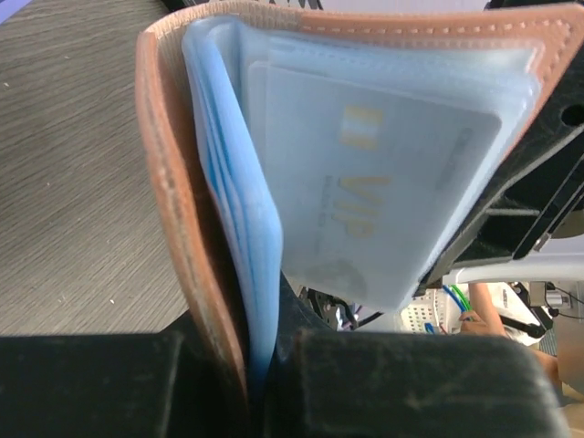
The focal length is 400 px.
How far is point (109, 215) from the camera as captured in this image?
236mm

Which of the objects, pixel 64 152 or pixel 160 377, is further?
pixel 64 152

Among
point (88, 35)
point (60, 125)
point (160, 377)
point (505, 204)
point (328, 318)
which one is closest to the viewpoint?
point (160, 377)

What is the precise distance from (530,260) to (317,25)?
18.33 inches

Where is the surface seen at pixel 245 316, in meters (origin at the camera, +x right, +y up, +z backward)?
(-0.009, -0.018, -0.072)

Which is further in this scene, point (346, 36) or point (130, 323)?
point (130, 323)

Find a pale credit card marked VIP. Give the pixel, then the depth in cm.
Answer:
(370, 182), 9.8 cm

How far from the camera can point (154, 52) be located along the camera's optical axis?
0.244 feet

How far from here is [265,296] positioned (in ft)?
0.23

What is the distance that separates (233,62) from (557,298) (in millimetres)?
1181

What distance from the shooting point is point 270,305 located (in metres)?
0.07

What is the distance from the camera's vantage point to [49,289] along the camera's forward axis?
0.641 ft

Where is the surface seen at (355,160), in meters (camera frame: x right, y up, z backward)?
(0.015, 0.014, -0.095)

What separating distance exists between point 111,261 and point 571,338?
1125 mm

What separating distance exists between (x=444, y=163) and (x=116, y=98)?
0.23m

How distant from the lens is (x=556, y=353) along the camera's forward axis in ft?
3.45

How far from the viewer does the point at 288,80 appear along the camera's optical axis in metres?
0.09

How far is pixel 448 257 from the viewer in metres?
0.14
